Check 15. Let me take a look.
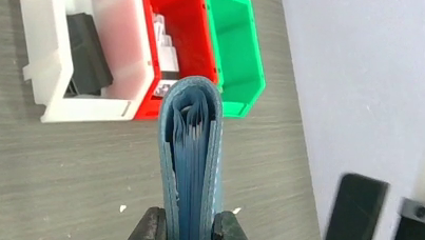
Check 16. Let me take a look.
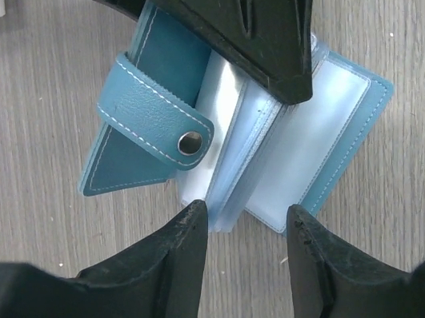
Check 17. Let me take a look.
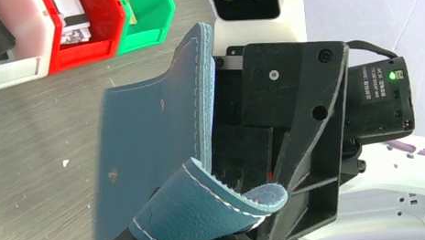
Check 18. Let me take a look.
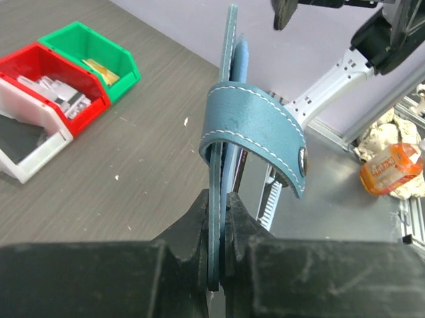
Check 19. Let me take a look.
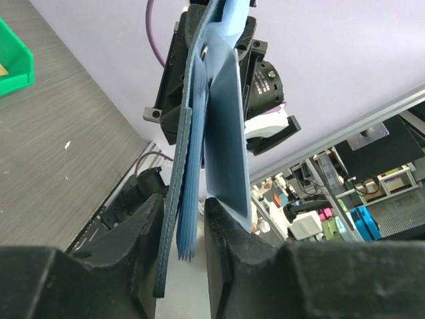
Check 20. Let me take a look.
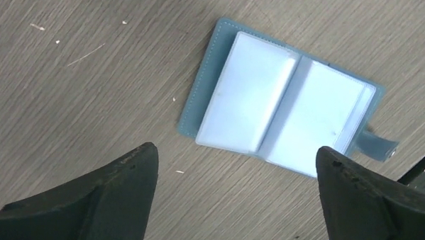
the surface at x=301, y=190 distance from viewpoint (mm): 294
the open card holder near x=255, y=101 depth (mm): 253
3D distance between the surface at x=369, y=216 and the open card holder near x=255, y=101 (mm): 174
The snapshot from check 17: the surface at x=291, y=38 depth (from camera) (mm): 250
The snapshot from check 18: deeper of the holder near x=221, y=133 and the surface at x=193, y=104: surface at x=193, y=104
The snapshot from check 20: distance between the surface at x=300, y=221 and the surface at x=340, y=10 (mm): 205
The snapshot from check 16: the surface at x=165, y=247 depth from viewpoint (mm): 93
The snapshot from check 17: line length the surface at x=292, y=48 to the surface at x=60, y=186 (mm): 354
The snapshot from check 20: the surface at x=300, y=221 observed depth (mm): 306
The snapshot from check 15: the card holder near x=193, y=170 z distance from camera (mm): 128
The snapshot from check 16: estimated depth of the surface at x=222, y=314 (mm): 226
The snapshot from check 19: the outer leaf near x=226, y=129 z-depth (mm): 118
